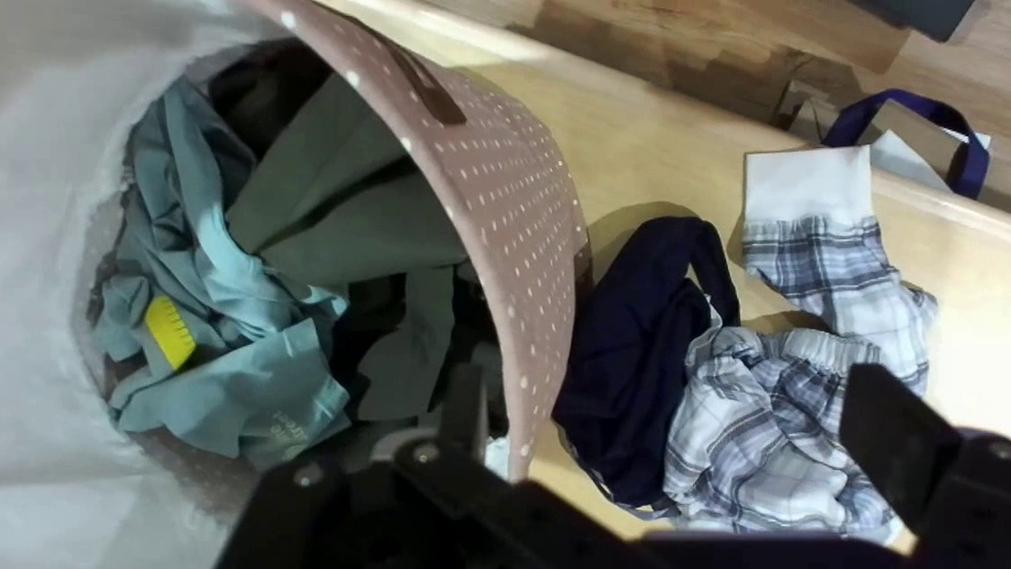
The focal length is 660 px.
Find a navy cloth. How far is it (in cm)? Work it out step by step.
Position in the image: (635, 361)
Endpoints: (589, 476), (698, 219)
Size in pixels = √((698 - 589)² + (476 - 219)²) = 279 px
True size ≈ 27.4 cm
Depth = focal length × true size / size in pixels = 660 × 27.4 / 279 = 64.8 cm
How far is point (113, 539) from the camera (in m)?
0.442
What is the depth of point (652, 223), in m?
0.652
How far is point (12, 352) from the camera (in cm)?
43.4
